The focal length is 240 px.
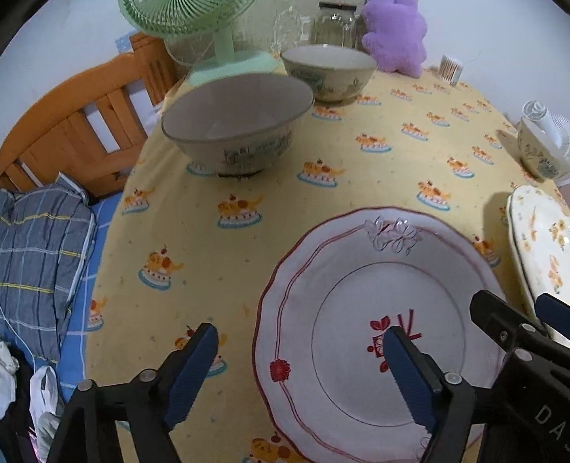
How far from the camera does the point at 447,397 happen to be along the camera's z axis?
51 millimetres

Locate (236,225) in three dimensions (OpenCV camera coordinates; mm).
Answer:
(-40, -5, 195)

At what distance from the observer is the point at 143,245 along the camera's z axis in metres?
0.188

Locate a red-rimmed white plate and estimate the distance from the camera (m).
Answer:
(376,301), 0.149 m

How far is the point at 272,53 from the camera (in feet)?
1.462

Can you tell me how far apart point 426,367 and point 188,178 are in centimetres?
24.1

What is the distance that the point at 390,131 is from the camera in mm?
264

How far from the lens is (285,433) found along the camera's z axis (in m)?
0.089

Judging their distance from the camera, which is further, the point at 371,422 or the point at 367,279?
the point at 367,279

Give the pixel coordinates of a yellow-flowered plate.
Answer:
(550,253)

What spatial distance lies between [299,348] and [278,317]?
2.4 cm

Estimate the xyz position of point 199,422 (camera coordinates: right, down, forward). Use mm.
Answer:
(-59, 122, 115)

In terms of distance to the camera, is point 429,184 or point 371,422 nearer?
point 371,422

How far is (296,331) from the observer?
131 mm

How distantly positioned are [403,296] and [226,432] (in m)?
0.151

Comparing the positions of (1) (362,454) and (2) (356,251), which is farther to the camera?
(2) (356,251)

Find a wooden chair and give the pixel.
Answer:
(72, 129)

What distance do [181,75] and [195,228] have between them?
497mm

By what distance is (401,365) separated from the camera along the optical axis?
7.9 centimetres

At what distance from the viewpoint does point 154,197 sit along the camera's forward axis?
0.216 m
